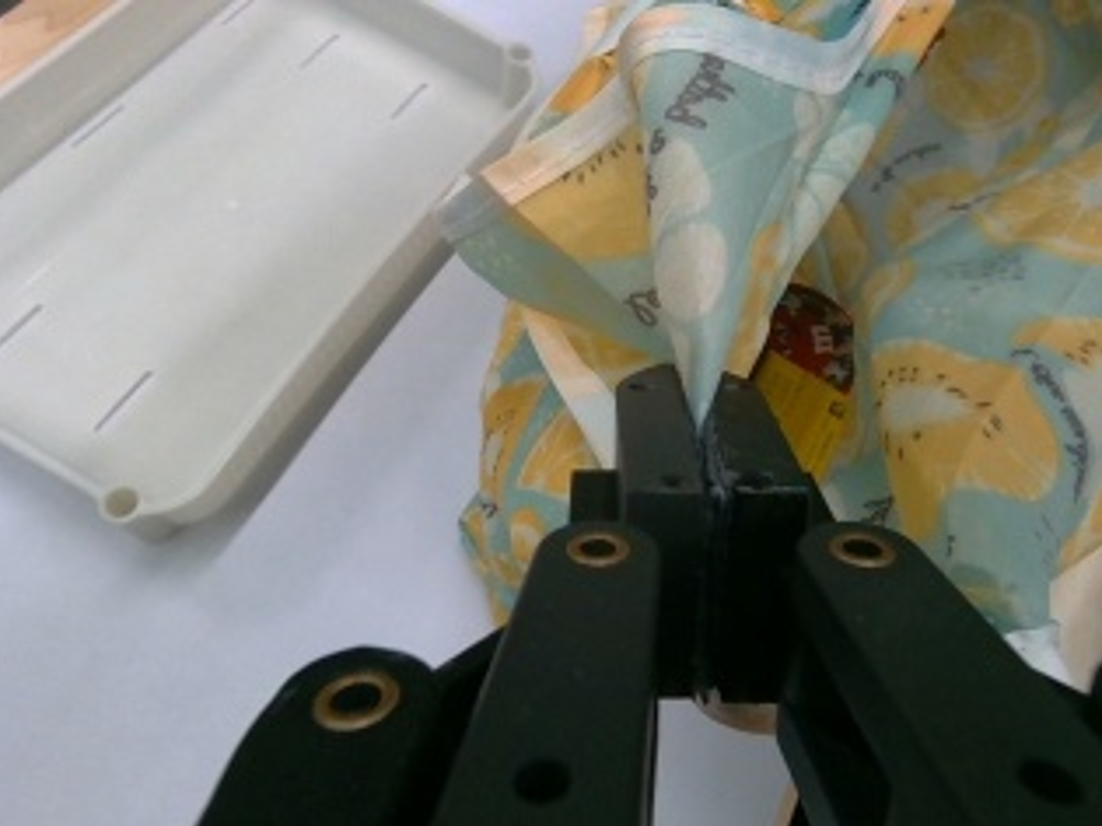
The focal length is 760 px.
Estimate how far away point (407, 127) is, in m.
0.441
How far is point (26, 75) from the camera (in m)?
0.366
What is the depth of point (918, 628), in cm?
6.3
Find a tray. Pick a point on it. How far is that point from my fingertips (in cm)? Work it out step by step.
Where the fingertips would meet: pixel (673, 463), depth ≈ 11.2 cm
Tray: pixel (155, 250), depth ≈ 38.3 cm
Forward = object depth - fingertip depth = 38.3 - 11.2 = 27.1 cm
Right of the fingertips ≈ -23.7 cm
Down from the fingertips ≈ -9.2 cm
Straight-line distance = √(forward² + right² + down²) = √(27.1² + (-23.7)² + (-9.2)²) = 37.2 cm
